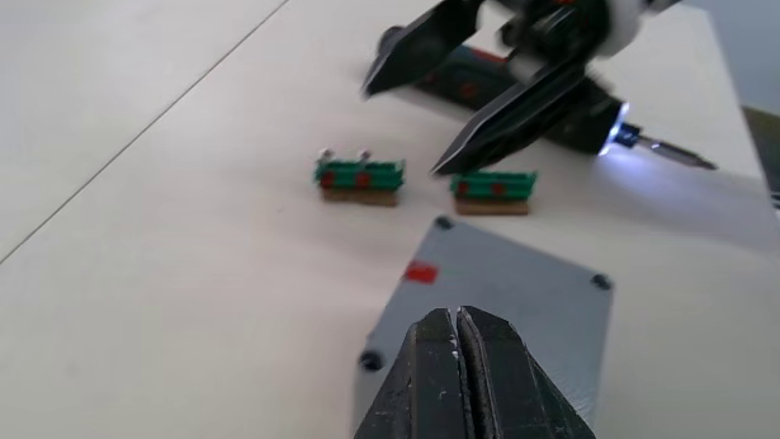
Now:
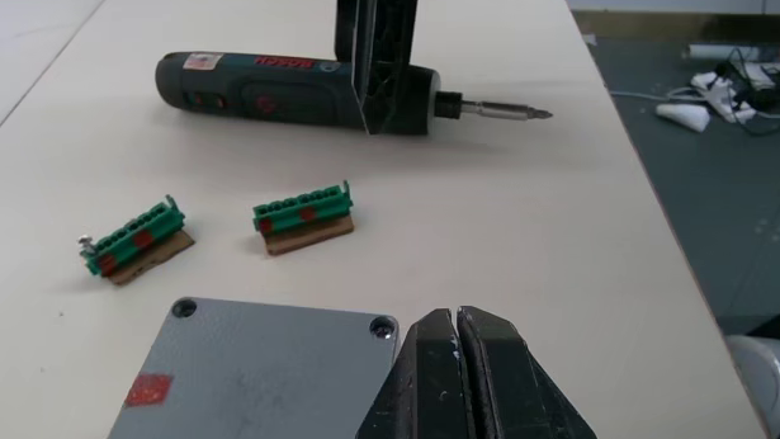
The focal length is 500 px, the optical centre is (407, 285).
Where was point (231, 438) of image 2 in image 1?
hidden
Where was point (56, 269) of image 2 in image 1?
[279, 172]
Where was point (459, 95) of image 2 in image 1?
[639, 129]
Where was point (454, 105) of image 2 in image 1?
[632, 136]
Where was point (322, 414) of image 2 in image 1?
[556, 328]
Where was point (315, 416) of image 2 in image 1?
[550, 328]
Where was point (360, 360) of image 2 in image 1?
[584, 300]
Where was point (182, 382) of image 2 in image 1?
[445, 274]
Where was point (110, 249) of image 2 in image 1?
[337, 171]
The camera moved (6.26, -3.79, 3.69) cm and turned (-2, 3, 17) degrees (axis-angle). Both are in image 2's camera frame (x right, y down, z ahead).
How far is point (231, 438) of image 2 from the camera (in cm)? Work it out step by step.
In image 1: hidden, so can't triangulate
Depth by eye ≈ 12.3 cm
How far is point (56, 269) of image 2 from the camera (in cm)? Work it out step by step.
In image 1: (279, 172)
Lens distortion: small
With the camera's turn undone = (279, 172) rotated by (2, -3, -17) degrees = (219, 199)
Disparity in x = 219 - 56 = 163 px
Pixels from centre = 219 - 407 = -188 px
Depth = (focal length × move right - pixels from centre × move ahead) / disparity = (500 × 6.26 - (-188) × 3.69) / 163 = (3130 - (-693.72)) / 163 = 3823.72 / 163 = 23.5 cm
